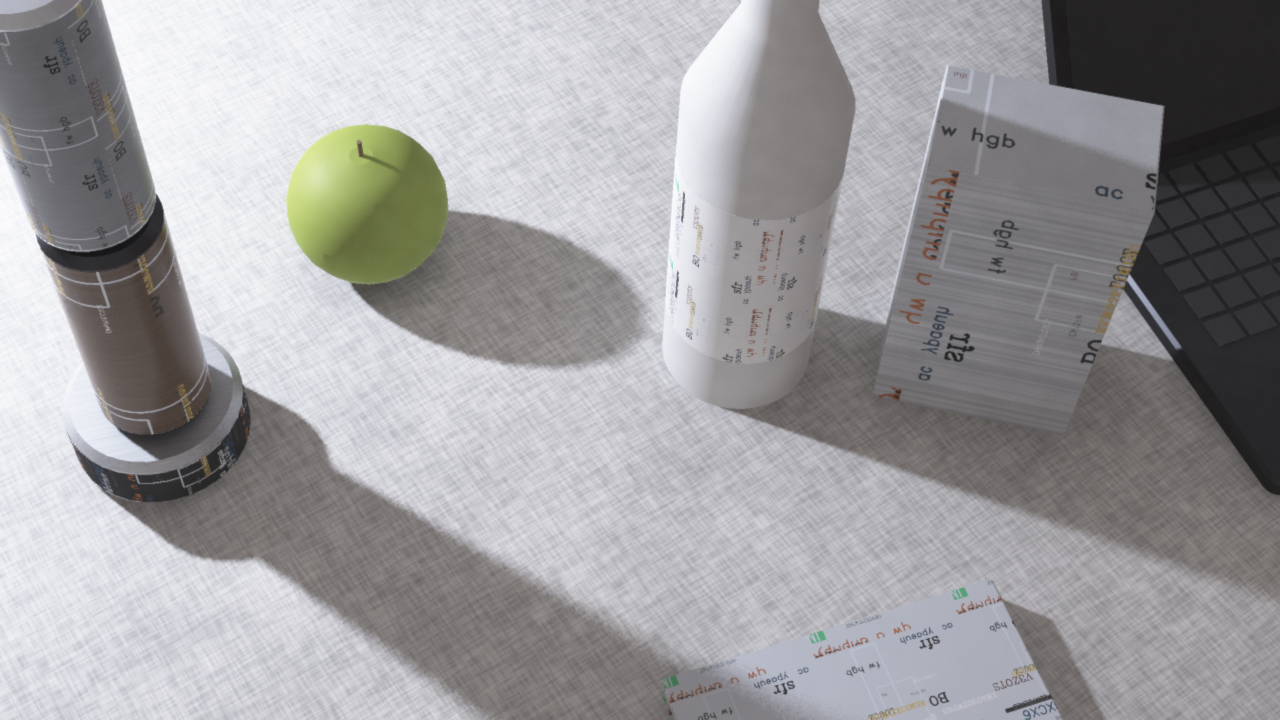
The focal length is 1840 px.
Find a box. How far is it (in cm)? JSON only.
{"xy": [1017, 247], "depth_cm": 81.7}
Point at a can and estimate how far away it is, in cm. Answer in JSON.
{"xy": [134, 328], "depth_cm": 79.4}
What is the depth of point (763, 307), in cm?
85.7
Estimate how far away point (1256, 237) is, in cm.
98.5
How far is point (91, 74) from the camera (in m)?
0.685
